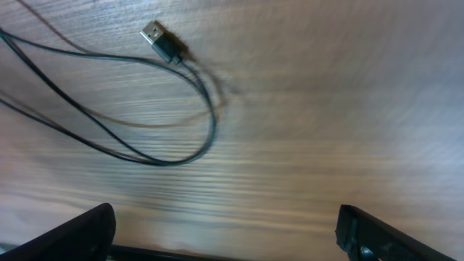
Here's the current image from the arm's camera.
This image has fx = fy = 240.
To aim at the USB plug near (162,40), must I shift up or down in what my camera sees?

up

Would you need to slide right to line up with the USB plug near (162,40)? Write 1 for yes and 0 for no.

0

So how far away from us is the USB plug near (162,40) in this picture (mm)?

174

